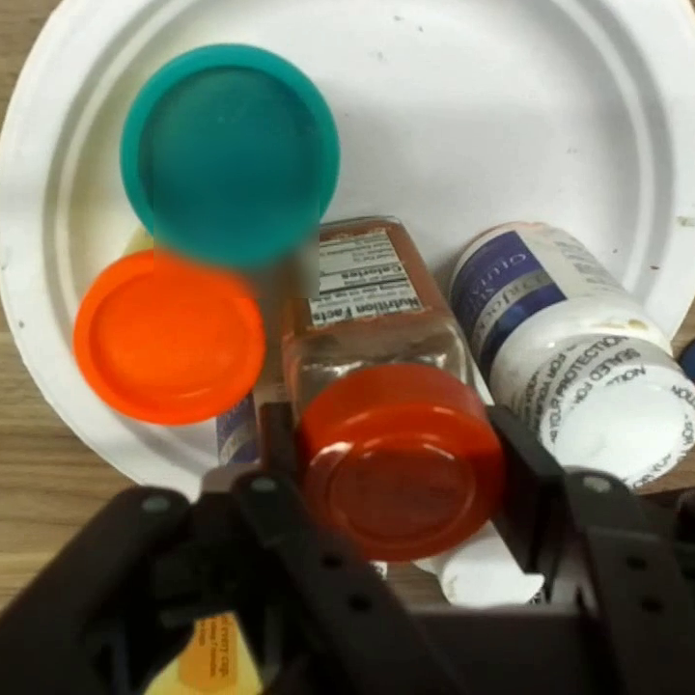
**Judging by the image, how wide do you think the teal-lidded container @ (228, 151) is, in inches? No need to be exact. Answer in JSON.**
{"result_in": 2}

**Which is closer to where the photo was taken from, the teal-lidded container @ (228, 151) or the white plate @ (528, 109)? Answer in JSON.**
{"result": "teal-lidded container"}

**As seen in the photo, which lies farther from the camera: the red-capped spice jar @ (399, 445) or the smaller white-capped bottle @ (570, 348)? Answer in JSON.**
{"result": "smaller white-capped bottle"}

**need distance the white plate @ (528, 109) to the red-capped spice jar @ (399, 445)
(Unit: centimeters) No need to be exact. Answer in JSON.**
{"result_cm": 13}

